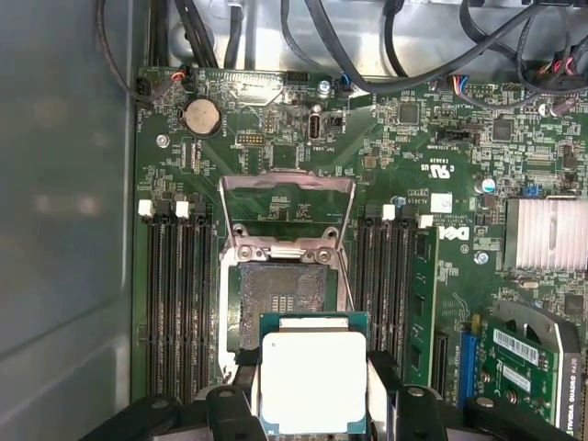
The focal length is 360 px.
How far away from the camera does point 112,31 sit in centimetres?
18.7

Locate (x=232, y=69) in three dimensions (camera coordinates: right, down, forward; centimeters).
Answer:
(-3.7, -9.3, 21.7)

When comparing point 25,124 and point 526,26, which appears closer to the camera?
point 25,124

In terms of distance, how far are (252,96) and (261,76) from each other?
0.52 inches

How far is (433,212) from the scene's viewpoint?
0.223 metres

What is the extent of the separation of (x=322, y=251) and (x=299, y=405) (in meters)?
0.089

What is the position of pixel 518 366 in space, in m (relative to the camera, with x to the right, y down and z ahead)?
(0.110, 0.069, 0.175)

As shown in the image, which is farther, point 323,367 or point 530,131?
point 530,131

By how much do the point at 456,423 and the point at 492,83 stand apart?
0.202 m

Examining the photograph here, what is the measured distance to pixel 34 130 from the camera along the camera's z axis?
0.132 m

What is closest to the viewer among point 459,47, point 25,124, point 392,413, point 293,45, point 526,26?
point 392,413

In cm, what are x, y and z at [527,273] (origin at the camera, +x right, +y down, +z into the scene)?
(14.6, 3.0, 22.5)

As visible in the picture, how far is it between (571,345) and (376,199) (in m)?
0.118

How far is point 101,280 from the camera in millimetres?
187

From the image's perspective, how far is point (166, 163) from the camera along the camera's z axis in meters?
0.217

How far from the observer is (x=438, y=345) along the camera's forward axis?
21.6 centimetres

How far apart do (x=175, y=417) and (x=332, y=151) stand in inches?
6.50

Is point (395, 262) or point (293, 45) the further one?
point (395, 262)

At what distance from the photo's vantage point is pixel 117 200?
0.661 feet

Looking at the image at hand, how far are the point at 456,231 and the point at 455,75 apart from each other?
0.299 ft

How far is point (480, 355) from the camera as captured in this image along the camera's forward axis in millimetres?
209

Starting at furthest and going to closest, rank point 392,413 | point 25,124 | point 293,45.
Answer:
point 293,45 → point 25,124 → point 392,413

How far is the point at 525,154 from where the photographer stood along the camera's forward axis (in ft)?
0.731
